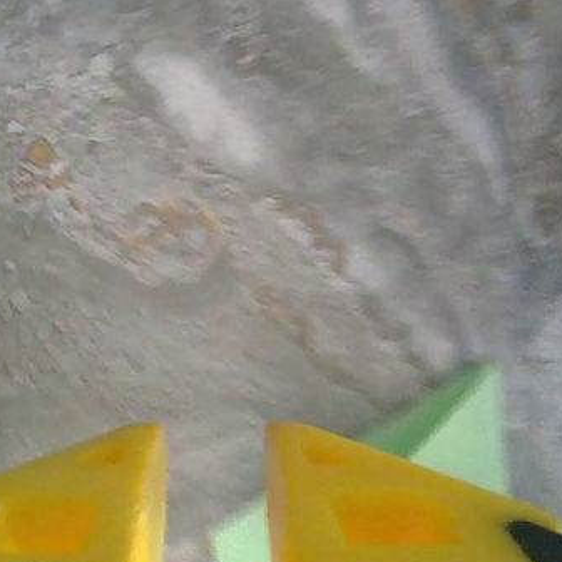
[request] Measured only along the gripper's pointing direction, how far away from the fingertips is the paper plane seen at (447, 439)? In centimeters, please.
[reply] 6.4 cm.
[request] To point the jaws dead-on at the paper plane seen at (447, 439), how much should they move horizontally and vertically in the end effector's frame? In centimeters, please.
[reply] Right 6.3 cm; down 5.8 cm.
